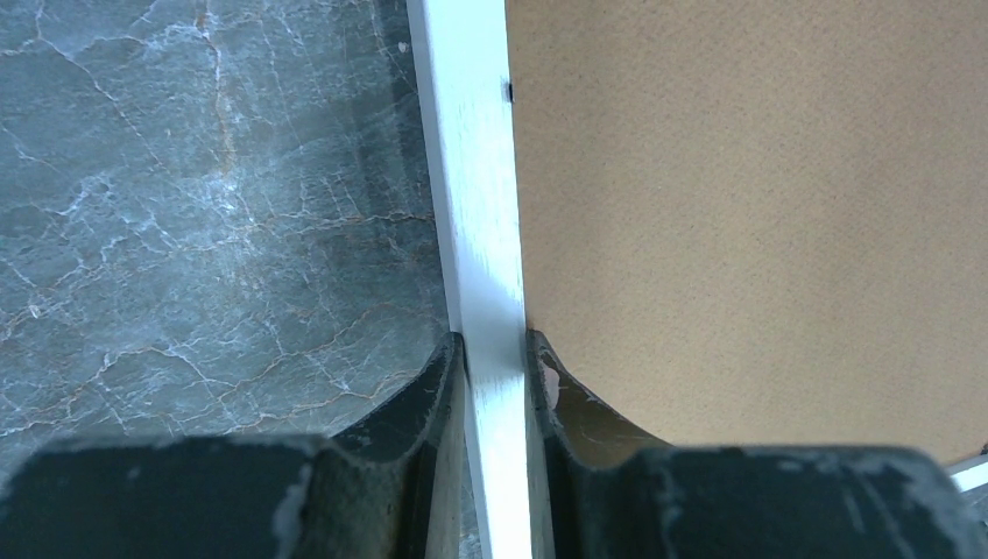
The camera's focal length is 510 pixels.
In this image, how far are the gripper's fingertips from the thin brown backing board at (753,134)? 0.101 m
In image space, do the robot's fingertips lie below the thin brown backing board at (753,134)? yes
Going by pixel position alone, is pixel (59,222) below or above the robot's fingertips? above
